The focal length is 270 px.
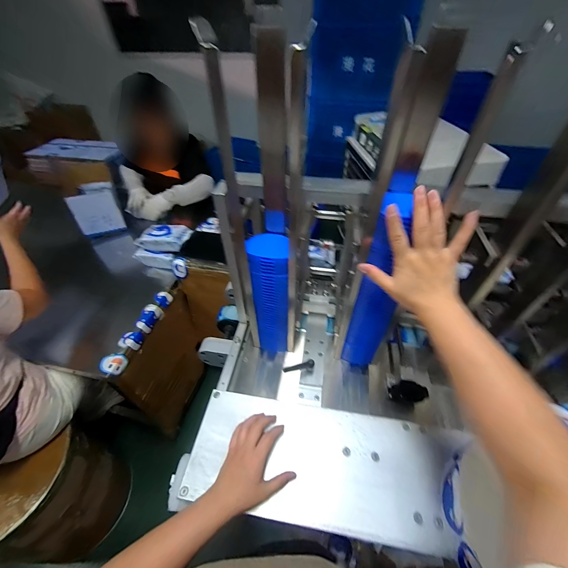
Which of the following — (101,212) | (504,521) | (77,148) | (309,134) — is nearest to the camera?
(504,521)

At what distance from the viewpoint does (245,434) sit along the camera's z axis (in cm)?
46.2

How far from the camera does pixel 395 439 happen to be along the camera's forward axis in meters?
0.486

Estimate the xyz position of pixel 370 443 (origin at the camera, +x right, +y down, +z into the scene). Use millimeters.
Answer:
(156, 287, 486)

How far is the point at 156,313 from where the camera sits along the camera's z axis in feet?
3.291

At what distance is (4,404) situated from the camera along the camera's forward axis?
2.326 feet

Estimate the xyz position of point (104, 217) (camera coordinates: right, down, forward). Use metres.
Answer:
(-0.825, -0.304, 1.239)

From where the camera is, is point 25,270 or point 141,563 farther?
point 25,270

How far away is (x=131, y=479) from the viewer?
1.103m

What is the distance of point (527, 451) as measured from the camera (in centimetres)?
26.7

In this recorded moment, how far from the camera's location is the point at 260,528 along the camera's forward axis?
0.836m

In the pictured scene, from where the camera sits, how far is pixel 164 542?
35.5 cm

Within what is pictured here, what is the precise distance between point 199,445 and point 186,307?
755 mm

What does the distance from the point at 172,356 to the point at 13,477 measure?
54.4 cm

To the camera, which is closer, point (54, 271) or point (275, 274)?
point (275, 274)

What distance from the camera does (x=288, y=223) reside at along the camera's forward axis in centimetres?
47.9

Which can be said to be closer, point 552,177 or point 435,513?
point 552,177

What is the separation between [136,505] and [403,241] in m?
1.407

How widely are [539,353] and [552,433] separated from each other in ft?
1.233

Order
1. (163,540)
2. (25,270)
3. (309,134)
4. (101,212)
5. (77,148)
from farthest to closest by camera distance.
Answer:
(309,134)
(77,148)
(101,212)
(25,270)
(163,540)

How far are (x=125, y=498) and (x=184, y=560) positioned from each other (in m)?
1.006

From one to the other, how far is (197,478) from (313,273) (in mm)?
467

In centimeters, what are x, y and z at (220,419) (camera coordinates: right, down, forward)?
(-12.1, 25.9, 51.6)
